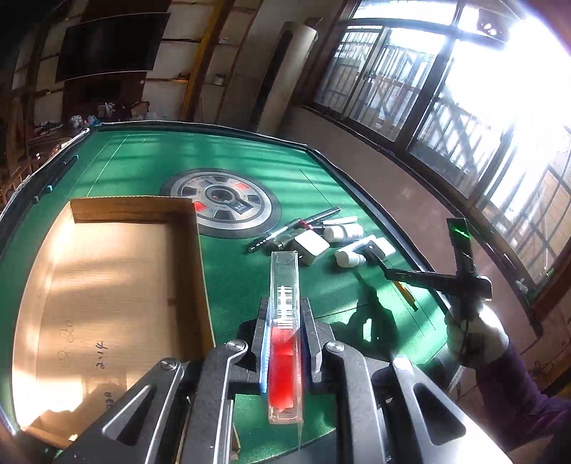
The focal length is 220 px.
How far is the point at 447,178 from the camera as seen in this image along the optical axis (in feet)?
3.128

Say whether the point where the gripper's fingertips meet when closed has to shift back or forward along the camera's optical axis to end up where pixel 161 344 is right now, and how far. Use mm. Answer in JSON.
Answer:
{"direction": "forward", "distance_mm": 41}

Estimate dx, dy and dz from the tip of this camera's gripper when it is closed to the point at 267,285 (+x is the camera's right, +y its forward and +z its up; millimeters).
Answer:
(-18, 150, -15)

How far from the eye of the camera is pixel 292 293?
0.373 feet

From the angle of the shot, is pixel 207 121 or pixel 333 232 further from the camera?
pixel 207 121

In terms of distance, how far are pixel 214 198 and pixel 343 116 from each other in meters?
1.724

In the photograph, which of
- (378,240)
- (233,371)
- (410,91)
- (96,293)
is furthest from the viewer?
(410,91)

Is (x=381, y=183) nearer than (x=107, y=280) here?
No

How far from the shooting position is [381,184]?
1.236 metres

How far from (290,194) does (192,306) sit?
1.146 ft

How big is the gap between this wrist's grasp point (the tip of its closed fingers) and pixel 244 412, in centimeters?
12.5

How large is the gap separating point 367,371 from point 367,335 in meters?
0.236

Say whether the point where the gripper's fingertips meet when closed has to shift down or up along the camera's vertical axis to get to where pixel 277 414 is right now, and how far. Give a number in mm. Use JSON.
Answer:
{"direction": "down", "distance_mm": 45}

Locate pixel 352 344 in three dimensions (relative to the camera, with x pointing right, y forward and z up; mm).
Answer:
(90, 252, -125)

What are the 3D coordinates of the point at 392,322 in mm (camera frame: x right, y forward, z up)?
(175, 302, -120)

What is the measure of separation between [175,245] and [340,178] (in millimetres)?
593

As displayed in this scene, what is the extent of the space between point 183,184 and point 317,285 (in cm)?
30.6

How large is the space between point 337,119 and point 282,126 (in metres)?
0.699

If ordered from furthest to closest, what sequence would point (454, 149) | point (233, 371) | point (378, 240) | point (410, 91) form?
1. point (410, 91)
2. point (454, 149)
3. point (378, 240)
4. point (233, 371)

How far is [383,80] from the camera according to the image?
3.946 ft

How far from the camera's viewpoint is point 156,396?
0.164ft

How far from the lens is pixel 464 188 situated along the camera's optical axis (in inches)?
33.77

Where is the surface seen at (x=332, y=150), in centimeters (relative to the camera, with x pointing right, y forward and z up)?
(40.6, 160.0, 77.1)

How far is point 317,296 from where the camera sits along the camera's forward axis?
0.295m

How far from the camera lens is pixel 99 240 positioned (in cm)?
21.9

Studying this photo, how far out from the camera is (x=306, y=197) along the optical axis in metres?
0.510

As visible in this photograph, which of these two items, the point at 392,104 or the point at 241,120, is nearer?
the point at 392,104
